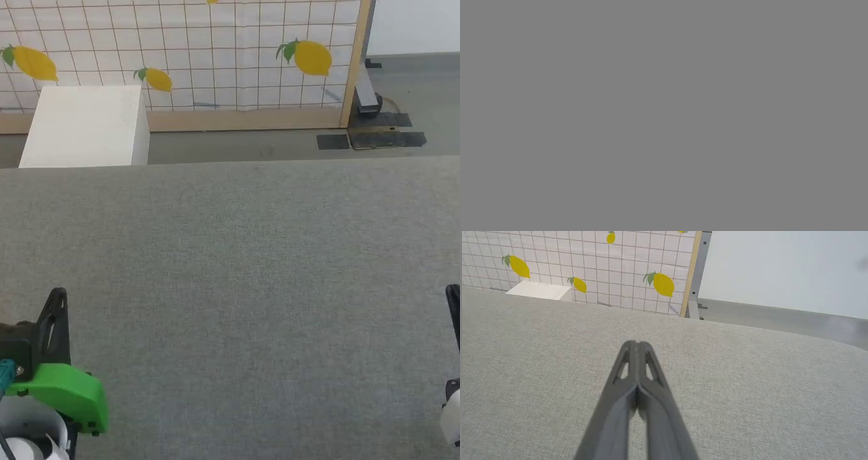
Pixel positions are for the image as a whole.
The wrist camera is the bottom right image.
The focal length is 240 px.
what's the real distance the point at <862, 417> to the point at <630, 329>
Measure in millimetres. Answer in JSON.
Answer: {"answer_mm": 307}
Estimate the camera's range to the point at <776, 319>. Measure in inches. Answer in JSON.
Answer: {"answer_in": 47.5}
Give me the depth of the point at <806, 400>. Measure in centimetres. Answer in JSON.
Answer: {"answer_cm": 31.8}
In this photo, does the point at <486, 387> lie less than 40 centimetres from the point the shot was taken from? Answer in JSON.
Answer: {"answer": true}
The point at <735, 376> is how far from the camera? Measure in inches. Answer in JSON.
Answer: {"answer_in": 13.1}
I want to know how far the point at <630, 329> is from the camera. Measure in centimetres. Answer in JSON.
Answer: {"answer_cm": 38.7}
